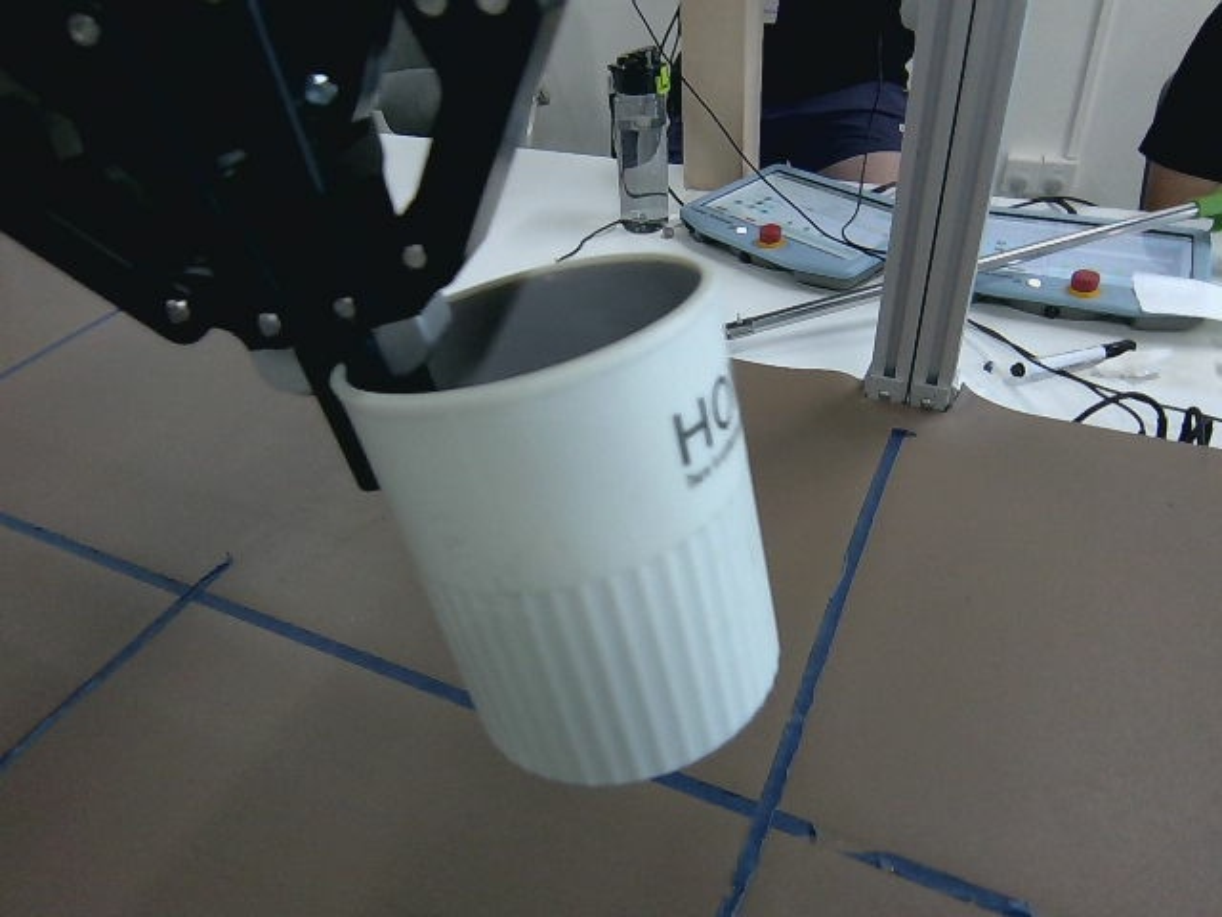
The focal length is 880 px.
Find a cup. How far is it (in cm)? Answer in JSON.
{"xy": [566, 486], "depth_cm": 19.8}
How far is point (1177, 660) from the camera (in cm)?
50.1
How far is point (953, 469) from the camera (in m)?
0.64
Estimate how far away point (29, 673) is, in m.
0.55
